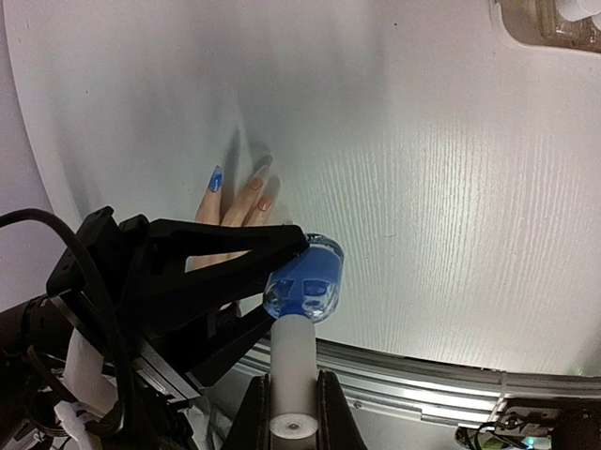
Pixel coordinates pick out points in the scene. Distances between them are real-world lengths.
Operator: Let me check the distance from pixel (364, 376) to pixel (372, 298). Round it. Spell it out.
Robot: twelve centimetres
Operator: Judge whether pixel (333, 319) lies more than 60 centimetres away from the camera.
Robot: no
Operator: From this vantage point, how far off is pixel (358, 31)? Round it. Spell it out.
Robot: nineteen centimetres
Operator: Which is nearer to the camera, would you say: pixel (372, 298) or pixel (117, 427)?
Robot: pixel (117, 427)
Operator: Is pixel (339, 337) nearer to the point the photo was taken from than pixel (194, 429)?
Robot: yes
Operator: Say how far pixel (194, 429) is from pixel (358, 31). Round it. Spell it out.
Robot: sixty-four centimetres
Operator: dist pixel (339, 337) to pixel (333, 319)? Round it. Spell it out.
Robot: three centimetres
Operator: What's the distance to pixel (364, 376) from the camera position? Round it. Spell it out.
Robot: thirty-five centimetres
